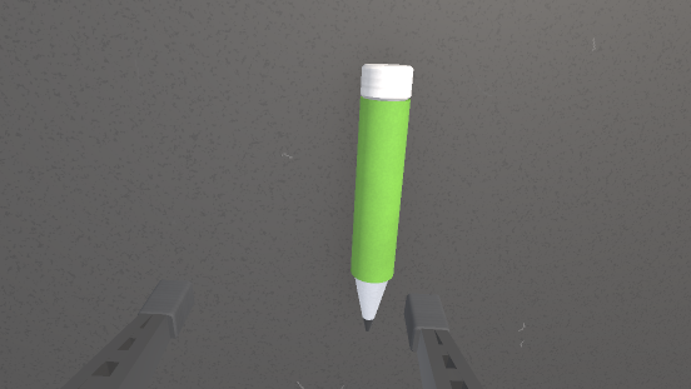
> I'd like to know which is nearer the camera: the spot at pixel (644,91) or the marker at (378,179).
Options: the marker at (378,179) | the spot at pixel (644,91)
the marker at (378,179)
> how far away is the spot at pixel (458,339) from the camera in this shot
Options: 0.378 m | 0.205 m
0.205 m
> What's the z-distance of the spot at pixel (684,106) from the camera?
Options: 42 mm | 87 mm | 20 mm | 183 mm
183 mm
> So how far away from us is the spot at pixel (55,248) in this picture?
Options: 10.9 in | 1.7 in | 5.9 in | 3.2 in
5.9 in
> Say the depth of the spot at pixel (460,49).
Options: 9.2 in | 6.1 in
6.1 in
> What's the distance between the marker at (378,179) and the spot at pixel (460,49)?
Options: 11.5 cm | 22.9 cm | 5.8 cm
5.8 cm
